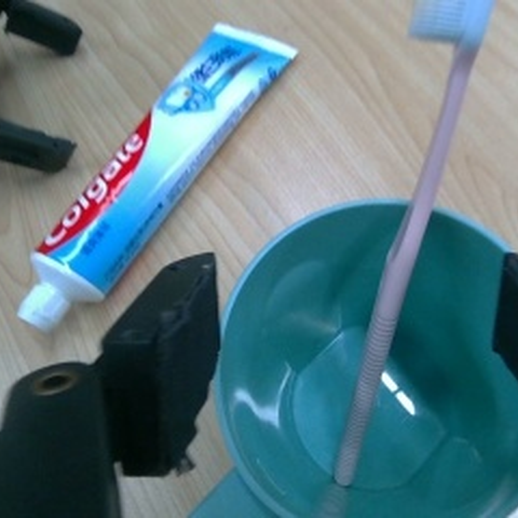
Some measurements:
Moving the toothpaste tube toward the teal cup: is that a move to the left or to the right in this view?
Right.

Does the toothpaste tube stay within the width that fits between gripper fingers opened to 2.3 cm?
No.

